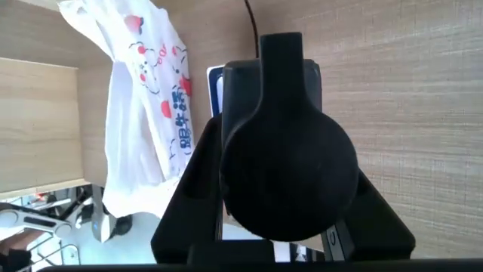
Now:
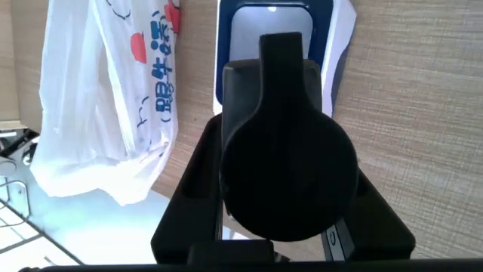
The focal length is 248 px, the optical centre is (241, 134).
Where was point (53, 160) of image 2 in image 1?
[115, 194]
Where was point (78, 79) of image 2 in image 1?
[128, 137]
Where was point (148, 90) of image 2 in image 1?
[174, 134]
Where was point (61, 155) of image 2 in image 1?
[120, 190]
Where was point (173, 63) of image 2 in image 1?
[189, 114]
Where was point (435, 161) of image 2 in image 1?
[357, 147]
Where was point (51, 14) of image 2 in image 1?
[110, 98]
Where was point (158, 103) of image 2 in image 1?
[181, 143]
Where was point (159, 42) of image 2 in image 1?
[178, 103]
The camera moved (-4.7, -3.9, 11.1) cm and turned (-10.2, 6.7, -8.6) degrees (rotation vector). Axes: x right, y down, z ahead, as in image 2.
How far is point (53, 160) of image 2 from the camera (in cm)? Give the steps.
Same point in image 1: (115, 194)
Lens distortion: small
With the camera's turn undone = (115, 194) rotated by (10.2, -6.7, 8.6) degrees = (74, 129)
Parallax in y = 129 - 160 = -31 px
Pixels from centre = 129 - 134 = -5 px
Depth = (focal length * move down - pixels from centre * move ahead) / parallax = (248 * (-3.9) - (-5) * 11.1) / (-31) = (-967.2 - (-55.5)) / (-31) = -911.7 / (-31) = 29.4 cm
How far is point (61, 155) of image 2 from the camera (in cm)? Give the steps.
Same point in image 1: (120, 190)
Lens distortion: small
With the camera's turn undone = (120, 190) rotated by (10.2, -6.7, 8.6) degrees = (80, 126)
Parallax in y = 126 - 155 = -29 px
Pixels from centre = 126 - 134 = -8 px
Depth = (focal length * move down - pixels from centre * move ahead) / parallax = (248 * (-3.9) - (-8) * 11.1) / (-29) = (-967.2 - (-88.8)) / (-29) = -878.4 / (-29) = 30.3 cm
